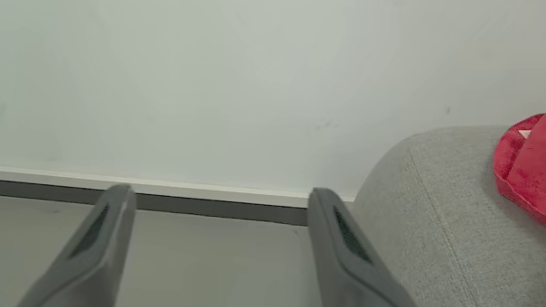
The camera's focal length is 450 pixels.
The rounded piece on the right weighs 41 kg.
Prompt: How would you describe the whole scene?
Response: A plain, pale wall fills the background, with a white ledge and a dark strip running along its bottom edge above a flat grey surface. On the right is a rounded, grey upholstered piece with something red resting on it. Two grey gripper fingers reach in from the bottom, with nothing held between them.

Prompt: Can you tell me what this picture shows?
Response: It shows two gripper fingers in front of a pale wall, with a rounded grey upholstered piece and a red item on the right.

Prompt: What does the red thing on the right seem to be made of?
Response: Some kind of fabric

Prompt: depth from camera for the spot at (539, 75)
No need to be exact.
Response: 26 inches

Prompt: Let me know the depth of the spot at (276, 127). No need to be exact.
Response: 29 inches

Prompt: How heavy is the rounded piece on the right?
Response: It weighs 41 kg.

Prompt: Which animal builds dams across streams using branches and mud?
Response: Beavers build dams across streams using branches and mud.

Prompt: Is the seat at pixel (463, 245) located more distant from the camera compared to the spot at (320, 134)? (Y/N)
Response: N

